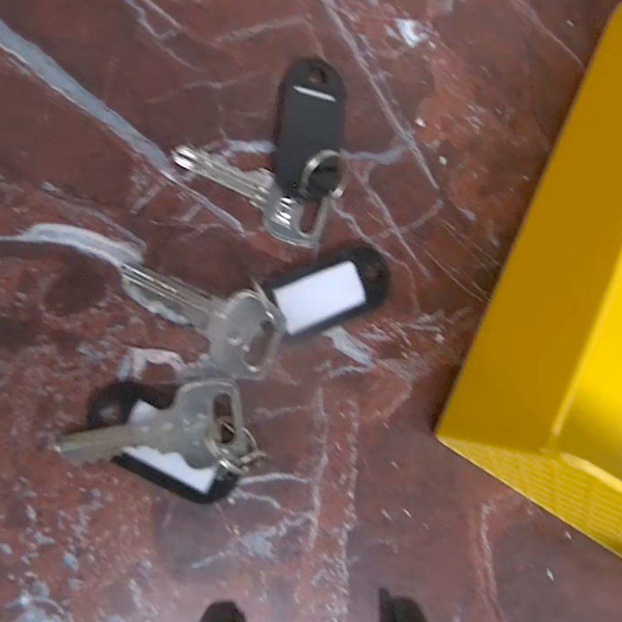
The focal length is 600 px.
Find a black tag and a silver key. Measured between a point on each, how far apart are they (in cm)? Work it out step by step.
Black tag: at (312, 90), depth ≈ 20.7 cm
Silver key: at (253, 182), depth ≈ 19.7 cm
Gap in the image plane ≈ 3.7 cm
Depth gap = 20.7 - 19.7 = 1.0 cm
Total distance = √(gap in the image plane² + depth gap²) = √(3.7² + 1.0²) = 3.8 cm
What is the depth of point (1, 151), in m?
0.174
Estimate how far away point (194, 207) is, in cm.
19.0
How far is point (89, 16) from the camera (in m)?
0.186
